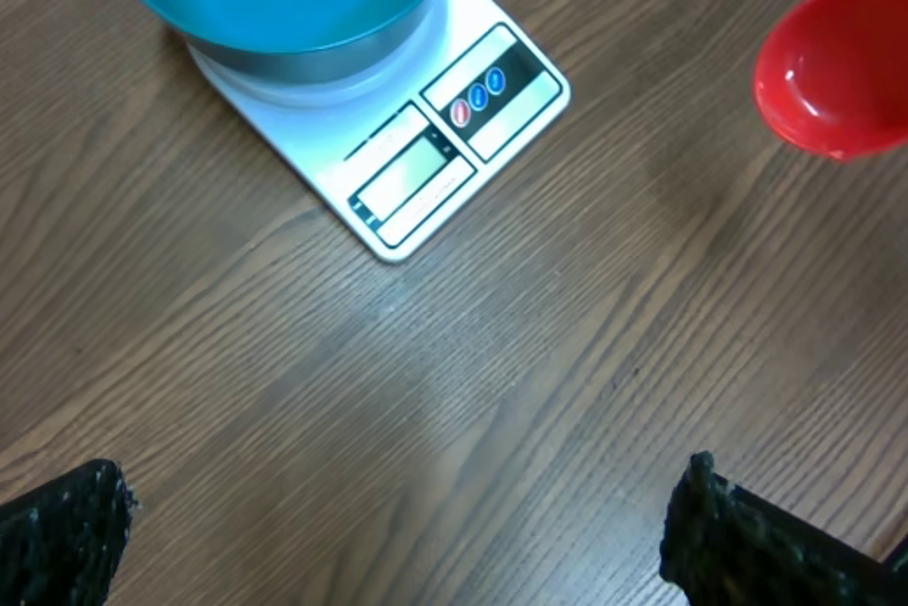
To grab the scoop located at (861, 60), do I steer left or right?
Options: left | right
right

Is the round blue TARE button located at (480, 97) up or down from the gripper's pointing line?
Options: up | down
up

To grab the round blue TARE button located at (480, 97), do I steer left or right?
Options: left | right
right

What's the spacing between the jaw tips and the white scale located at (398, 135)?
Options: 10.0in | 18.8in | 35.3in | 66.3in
10.0in

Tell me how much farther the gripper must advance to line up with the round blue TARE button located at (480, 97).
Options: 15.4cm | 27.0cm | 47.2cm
27.0cm

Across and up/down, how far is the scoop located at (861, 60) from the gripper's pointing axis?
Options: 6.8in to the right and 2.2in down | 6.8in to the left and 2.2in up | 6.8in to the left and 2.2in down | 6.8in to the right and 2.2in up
6.8in to the right and 2.2in up

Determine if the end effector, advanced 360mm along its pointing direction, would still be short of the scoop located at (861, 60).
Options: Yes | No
No

